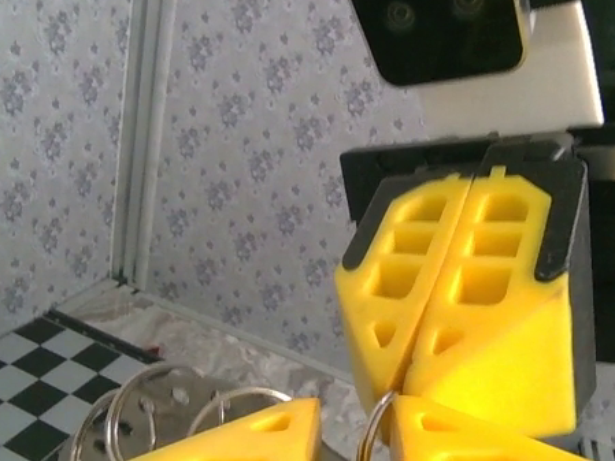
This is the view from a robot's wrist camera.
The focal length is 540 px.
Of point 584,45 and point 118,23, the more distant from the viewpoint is point 118,23.
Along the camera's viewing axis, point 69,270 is 0.790 meters out.
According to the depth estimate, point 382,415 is 0.095 meters from the camera.
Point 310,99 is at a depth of 0.715 meters.
